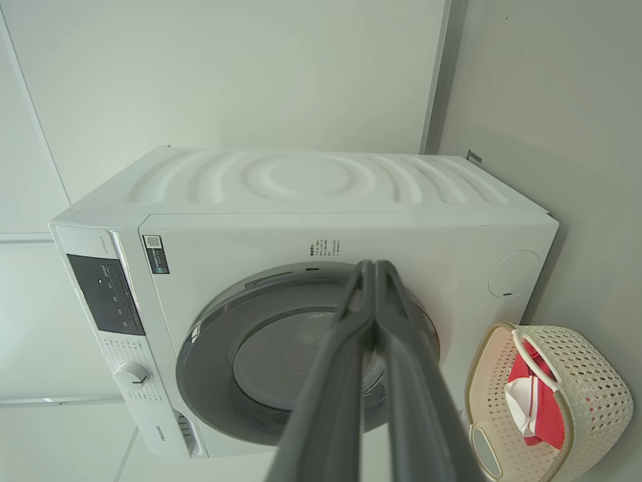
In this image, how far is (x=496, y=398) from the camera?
0.530m

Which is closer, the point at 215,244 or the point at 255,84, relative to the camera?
the point at 215,244

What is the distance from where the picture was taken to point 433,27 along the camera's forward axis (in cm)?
86.3

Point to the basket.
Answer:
(598, 395)

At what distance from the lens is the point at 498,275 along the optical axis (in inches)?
19.96

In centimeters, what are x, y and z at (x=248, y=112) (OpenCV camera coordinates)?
(-19.2, -34.2, 94.2)

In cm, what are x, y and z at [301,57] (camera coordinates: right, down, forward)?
(-4.7, -46.7, 89.0)

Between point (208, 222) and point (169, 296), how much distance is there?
5.64 inches

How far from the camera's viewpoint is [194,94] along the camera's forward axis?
3.013ft

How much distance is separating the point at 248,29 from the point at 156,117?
1.080 feet

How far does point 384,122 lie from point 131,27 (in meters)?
0.655

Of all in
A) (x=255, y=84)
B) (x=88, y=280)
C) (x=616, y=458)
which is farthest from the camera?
(x=255, y=84)

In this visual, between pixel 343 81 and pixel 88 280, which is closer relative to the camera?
pixel 88 280

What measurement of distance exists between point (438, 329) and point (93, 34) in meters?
1.017

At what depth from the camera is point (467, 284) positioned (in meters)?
0.513

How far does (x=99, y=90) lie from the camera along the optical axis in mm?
907

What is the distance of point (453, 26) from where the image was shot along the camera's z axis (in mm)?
859

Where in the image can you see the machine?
[310,201]

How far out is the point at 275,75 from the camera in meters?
0.906
